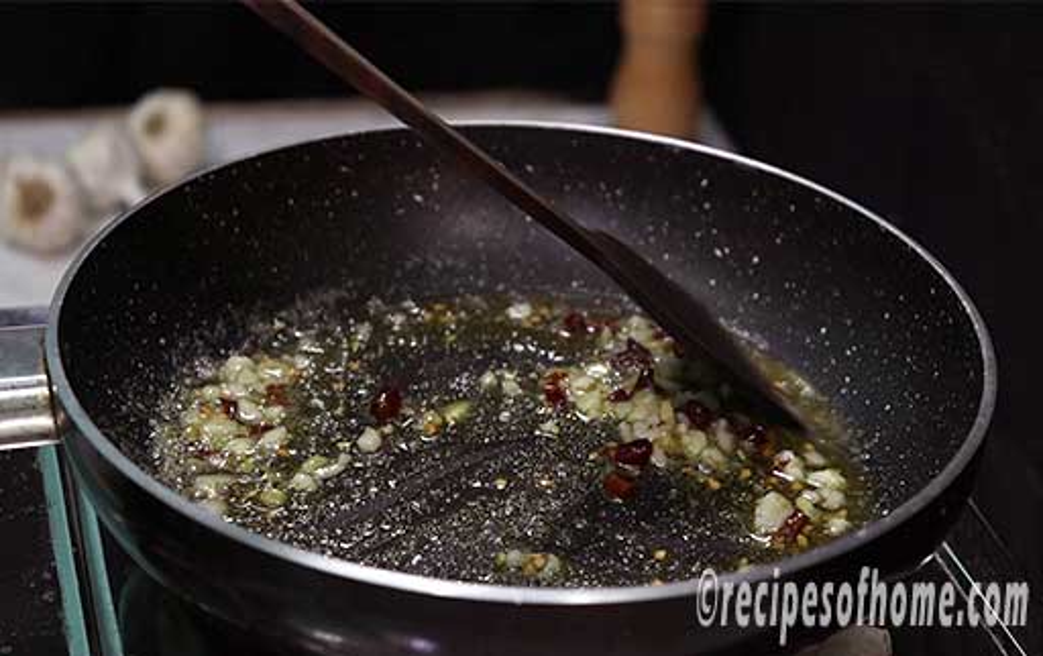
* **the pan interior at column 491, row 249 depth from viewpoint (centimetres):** 75
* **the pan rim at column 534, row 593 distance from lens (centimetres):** 52
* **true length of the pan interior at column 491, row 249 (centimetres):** 28
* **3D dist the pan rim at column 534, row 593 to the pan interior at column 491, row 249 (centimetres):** 24
